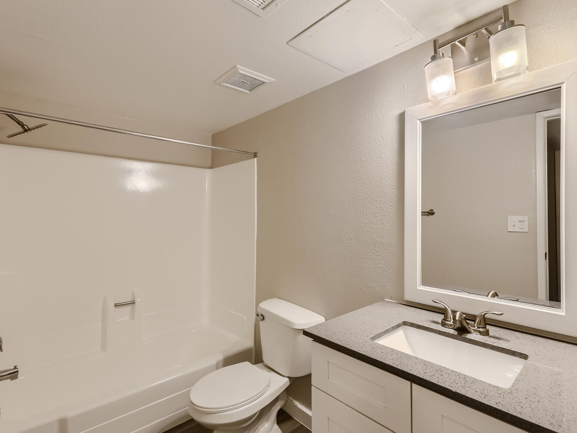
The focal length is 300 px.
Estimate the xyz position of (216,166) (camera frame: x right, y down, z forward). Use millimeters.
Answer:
(-737, -518, 3170)

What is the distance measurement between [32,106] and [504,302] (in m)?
3.15

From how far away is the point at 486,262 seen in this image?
125 centimetres

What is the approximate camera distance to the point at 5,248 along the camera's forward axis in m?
2.11

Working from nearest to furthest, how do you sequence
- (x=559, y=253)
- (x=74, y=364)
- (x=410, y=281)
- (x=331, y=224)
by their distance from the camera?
1. (x=559, y=253)
2. (x=410, y=281)
3. (x=331, y=224)
4. (x=74, y=364)

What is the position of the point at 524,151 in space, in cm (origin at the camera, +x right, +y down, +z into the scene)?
(93, -26, 115)

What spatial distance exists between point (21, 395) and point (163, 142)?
2.15 metres

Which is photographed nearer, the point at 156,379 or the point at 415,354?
the point at 415,354

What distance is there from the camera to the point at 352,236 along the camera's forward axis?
1.77 meters

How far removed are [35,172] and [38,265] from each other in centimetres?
65

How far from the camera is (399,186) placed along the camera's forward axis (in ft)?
5.08

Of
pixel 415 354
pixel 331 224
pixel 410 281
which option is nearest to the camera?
pixel 415 354

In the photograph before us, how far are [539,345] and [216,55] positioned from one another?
191 cm

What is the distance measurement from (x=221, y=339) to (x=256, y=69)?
2.22 meters

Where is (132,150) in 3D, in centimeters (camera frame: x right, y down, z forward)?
(-140, -60, 280)

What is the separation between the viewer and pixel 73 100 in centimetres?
231

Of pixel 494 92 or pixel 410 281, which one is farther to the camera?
pixel 410 281

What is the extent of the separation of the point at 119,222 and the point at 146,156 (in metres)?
0.69

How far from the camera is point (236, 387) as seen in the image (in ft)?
5.74

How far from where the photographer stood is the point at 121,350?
98.0 inches

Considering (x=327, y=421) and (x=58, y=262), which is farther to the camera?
(x=58, y=262)

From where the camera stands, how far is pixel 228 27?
1389 mm

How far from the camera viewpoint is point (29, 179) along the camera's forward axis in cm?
220
